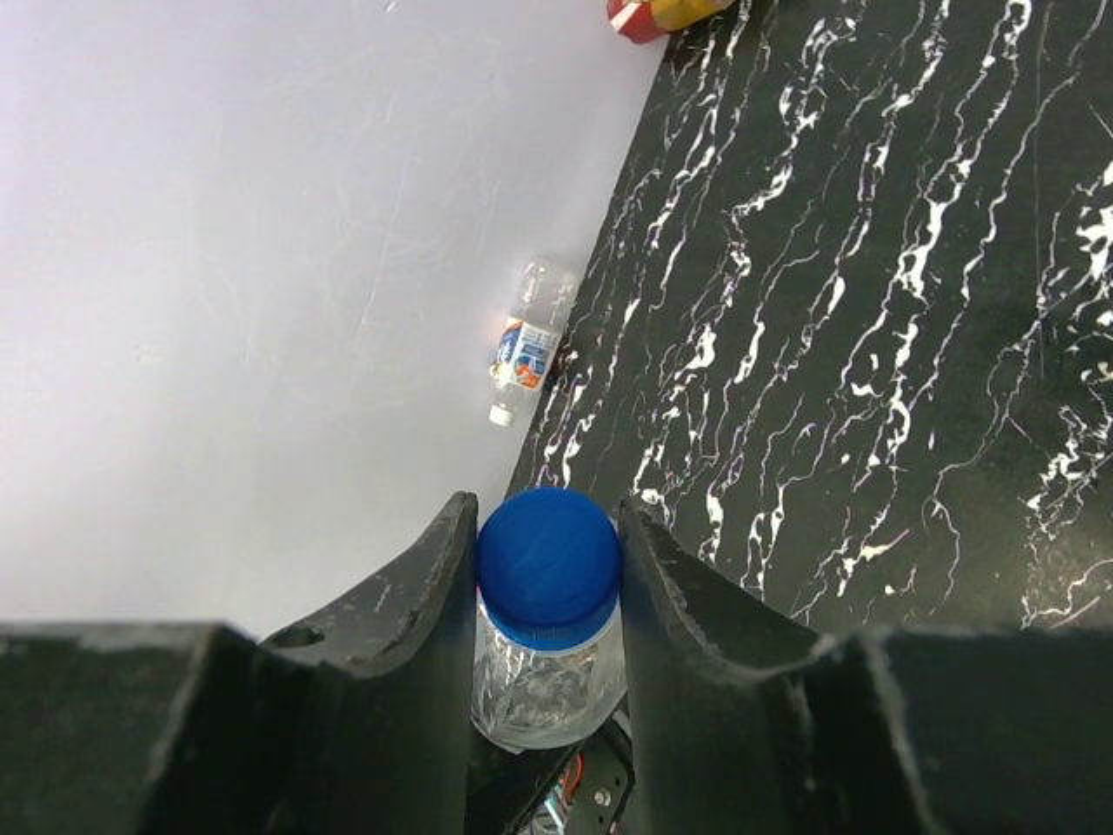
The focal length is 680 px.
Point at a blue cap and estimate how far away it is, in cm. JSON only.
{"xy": [546, 552], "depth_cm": 13.0}
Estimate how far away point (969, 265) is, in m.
0.42
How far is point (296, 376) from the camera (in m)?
0.73
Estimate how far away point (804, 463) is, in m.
0.49
